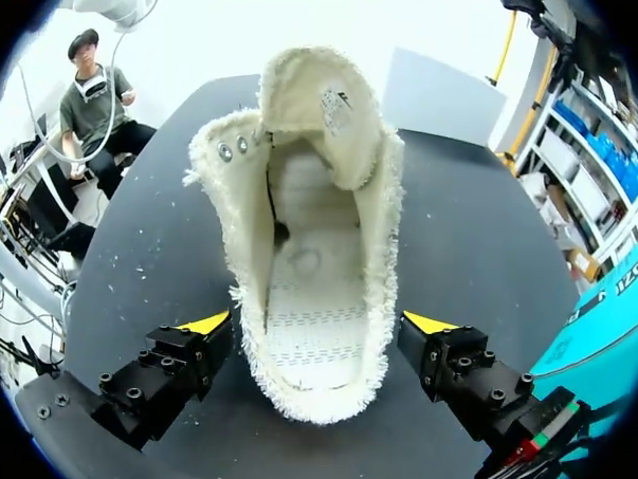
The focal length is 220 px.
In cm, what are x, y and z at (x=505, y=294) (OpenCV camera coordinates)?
(18.4, 5.5, 15.9)

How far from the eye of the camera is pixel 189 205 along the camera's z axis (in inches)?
7.37

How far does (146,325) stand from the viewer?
0.385 ft

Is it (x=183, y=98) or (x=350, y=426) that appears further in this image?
(x=183, y=98)

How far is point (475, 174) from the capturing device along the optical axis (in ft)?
0.918

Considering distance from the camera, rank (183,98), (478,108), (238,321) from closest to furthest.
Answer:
(238,321) → (478,108) → (183,98)

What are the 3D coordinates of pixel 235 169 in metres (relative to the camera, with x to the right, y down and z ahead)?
(-0.044, -0.037, 0.108)

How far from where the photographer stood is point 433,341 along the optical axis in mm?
73

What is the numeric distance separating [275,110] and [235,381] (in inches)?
6.67

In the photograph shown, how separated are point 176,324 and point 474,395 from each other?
0.544ft

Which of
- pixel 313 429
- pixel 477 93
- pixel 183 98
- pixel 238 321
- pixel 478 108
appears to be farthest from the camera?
pixel 183 98

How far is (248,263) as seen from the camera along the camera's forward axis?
0.105 m

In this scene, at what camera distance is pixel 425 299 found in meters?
0.154

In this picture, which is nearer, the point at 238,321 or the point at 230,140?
the point at 230,140

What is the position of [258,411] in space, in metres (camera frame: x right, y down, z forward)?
(-0.035, 0.101, 0.099)

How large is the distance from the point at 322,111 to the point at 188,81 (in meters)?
1.542

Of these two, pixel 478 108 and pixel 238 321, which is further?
pixel 478 108

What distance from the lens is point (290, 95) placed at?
0.116 meters

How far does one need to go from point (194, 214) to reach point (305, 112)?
13.2cm

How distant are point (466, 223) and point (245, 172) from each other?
0.225 meters

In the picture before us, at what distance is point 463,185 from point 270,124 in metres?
0.262

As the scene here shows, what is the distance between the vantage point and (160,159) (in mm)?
234

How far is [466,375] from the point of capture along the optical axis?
51 mm
